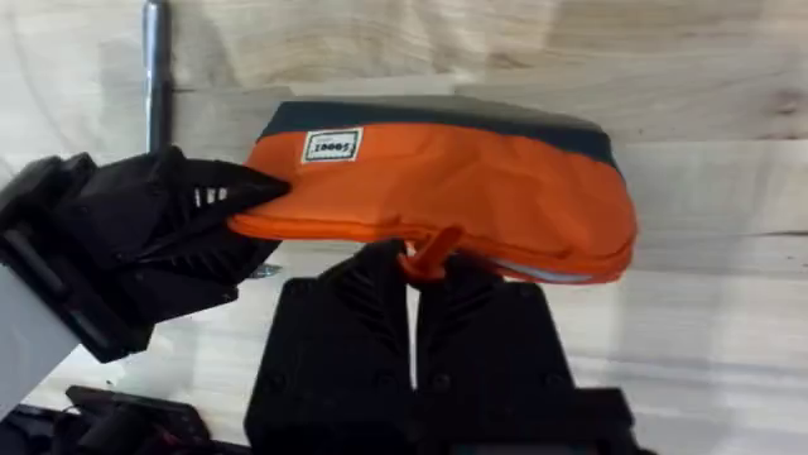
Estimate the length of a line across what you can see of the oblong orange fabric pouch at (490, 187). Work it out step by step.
Physical span ~ 20.6 cm
Endpoints: (253, 151), (633, 210)
Span in the image = sqrt((633 - 253)**2 + (210 - 151)**2) = 385 px
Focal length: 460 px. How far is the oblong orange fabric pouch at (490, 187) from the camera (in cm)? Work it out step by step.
Distance = focal length * physical span / span in the image = 460 * 20.6 / 385 = 24.6 cm
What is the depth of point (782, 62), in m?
0.221
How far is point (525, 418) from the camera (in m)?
0.096
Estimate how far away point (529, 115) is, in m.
0.267
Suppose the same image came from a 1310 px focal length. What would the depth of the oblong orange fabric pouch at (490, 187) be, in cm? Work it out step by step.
Distance = focal length * physical span / span in the image = 1310 * 20.6 / 385 = 70.1 cm
